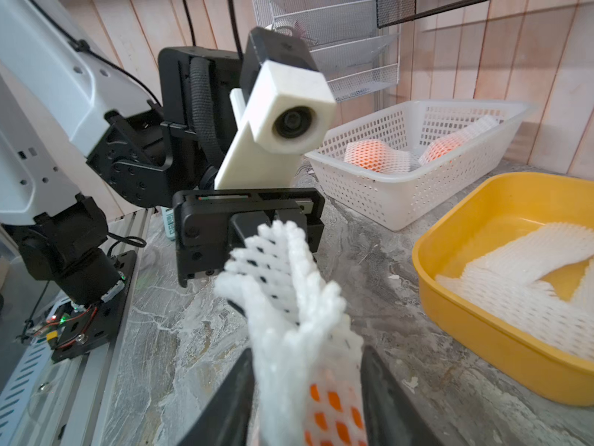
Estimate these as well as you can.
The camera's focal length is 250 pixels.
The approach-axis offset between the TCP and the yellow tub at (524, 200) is 247 millimeters.
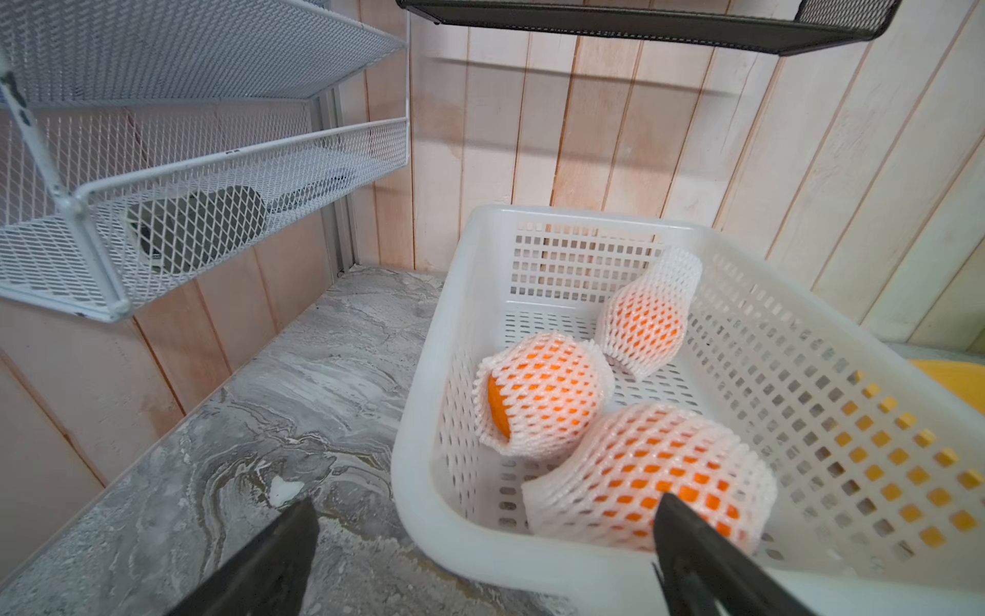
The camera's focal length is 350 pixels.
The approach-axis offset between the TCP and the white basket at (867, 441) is 64 millimeters.
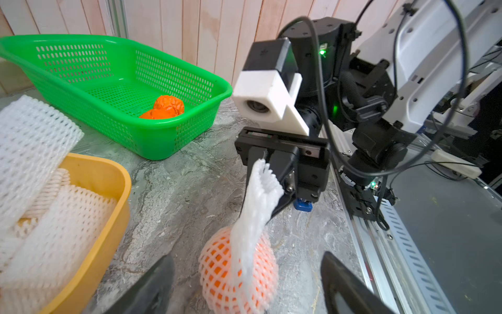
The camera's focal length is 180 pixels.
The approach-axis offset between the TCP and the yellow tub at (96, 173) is 121 millimeters.
